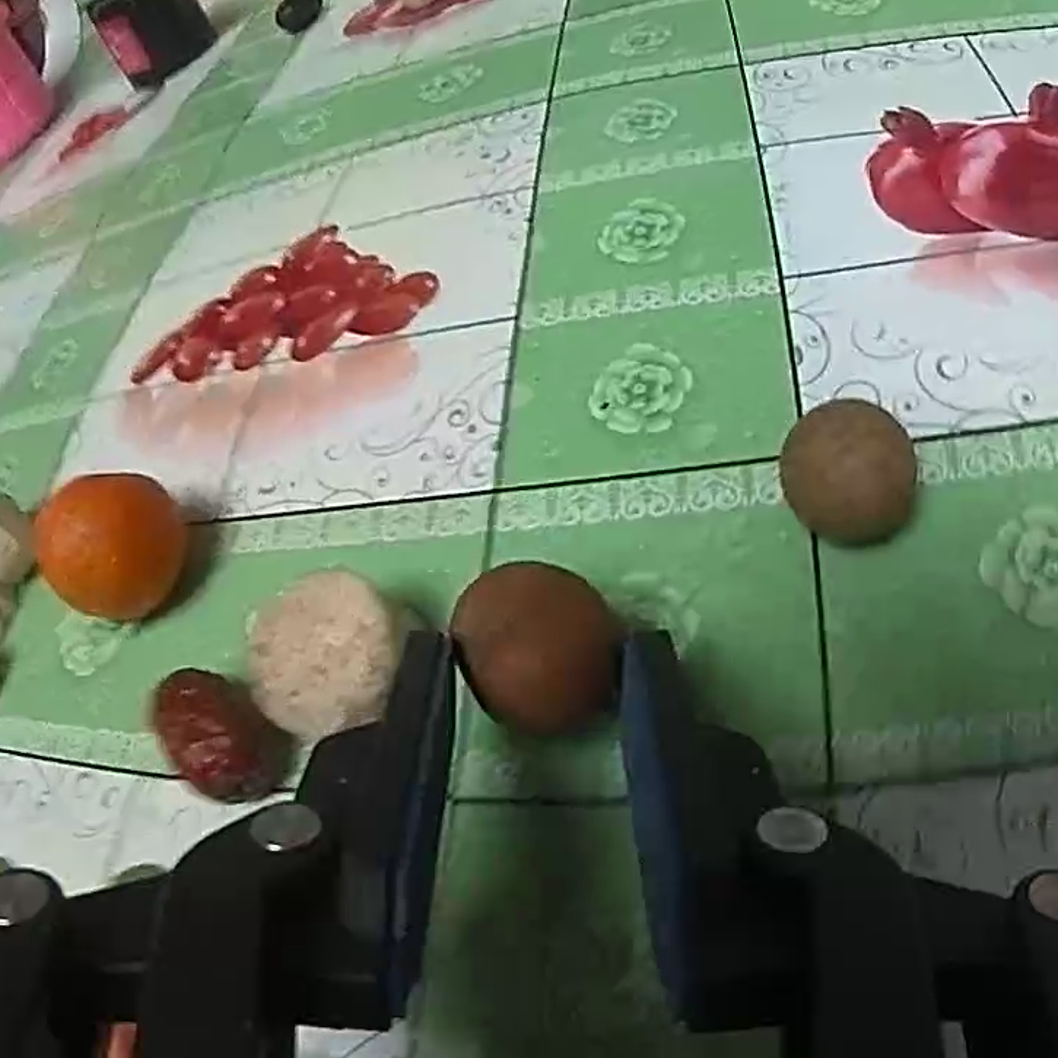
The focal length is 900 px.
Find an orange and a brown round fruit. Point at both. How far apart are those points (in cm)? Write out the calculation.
Orange: pixel (114, 531), depth ≈ 16.4 cm
Brown round fruit: pixel (536, 636), depth ≈ 11.9 cm
Offset across the image ≈ 8.4 cm
Depth offset = 16.4 - 11.9 = 4.5 cm
Distance = √(offset across the image² + depth offset²) = √(8.4² + 4.5²) = 9.5 cm
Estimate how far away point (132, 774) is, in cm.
15.5
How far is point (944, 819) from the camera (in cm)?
10.5
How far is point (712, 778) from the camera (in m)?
0.088
